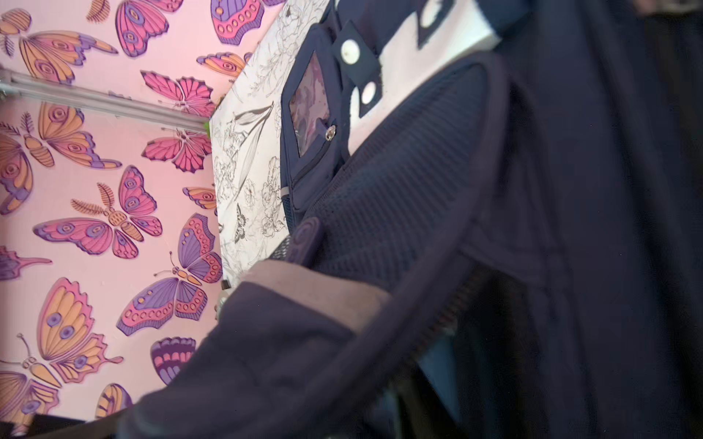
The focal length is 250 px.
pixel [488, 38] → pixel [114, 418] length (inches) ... 8.3
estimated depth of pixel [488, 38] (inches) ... 4.0
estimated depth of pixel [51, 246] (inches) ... 19.6
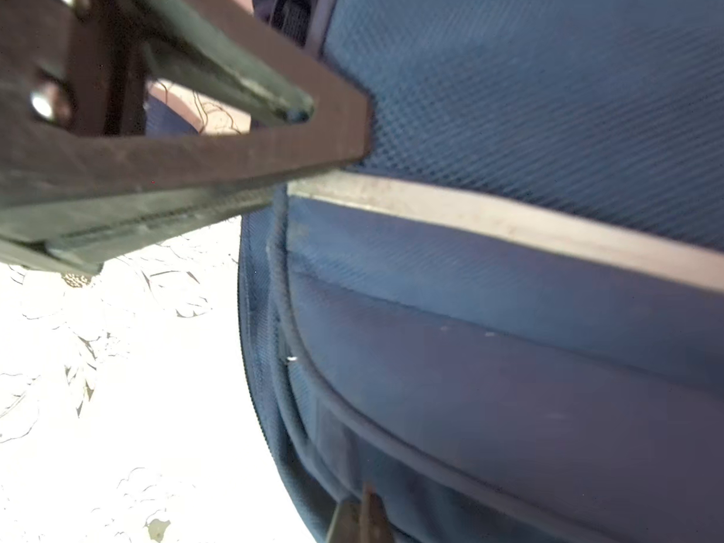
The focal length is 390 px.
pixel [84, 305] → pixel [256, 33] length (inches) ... 8.8
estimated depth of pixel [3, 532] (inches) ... 9.3
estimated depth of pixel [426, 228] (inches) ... 3.6
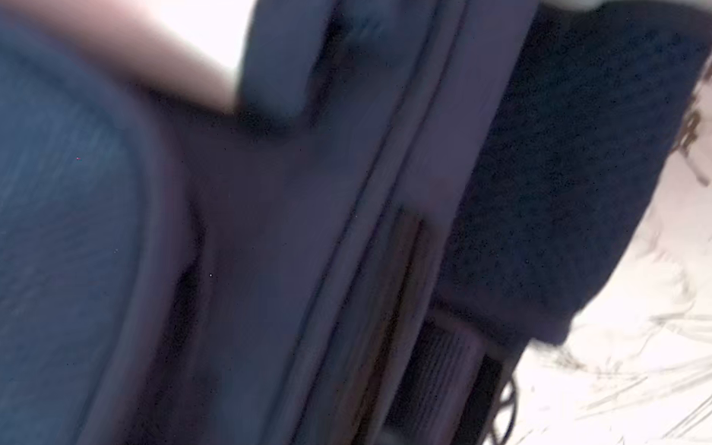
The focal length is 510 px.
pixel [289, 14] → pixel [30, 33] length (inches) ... 1.5
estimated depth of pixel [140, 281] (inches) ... 2.7
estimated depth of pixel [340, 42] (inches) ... 3.6
